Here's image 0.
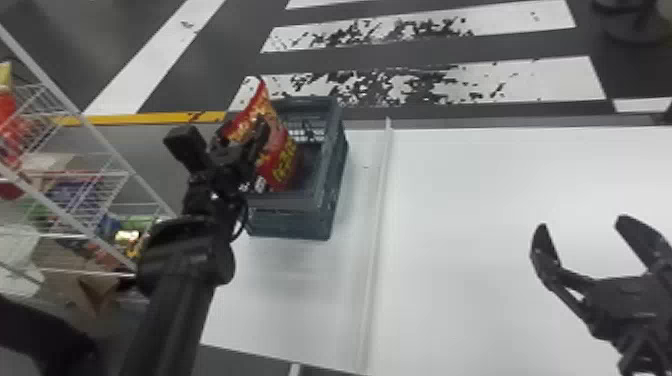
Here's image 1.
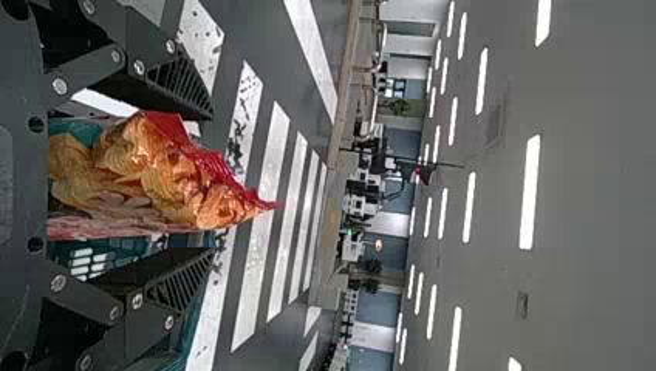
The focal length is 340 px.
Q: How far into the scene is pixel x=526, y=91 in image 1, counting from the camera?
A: 4.23 m
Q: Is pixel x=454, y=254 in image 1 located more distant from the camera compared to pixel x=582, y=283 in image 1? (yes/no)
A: yes
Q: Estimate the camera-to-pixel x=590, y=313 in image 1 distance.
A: 2.46 m
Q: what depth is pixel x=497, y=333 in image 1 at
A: 4.08 m
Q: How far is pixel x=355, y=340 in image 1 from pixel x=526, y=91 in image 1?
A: 13.75 m
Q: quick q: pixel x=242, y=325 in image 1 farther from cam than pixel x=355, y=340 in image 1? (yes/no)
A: no
